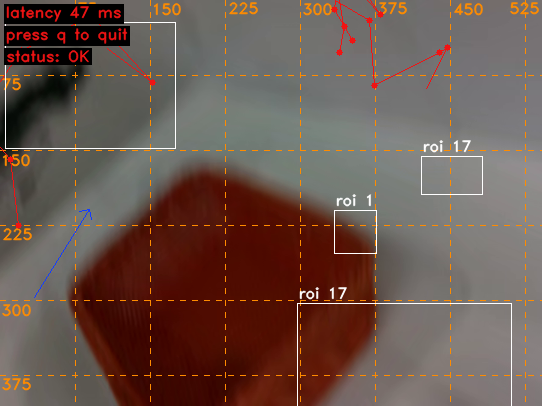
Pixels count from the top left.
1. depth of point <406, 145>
Roughly 0.564 meters
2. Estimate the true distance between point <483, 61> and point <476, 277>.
Roughly 0.178 meters
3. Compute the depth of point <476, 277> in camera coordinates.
Roughly 0.425 meters
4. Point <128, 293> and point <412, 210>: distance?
Roughly 0.290 meters
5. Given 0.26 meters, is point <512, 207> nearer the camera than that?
No
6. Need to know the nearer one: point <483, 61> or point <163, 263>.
Point <483, 61>
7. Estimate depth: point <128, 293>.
Roughly 0.503 meters
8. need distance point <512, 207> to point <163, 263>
Roughly 0.335 meters
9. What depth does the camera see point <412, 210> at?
Roughly 0.507 meters
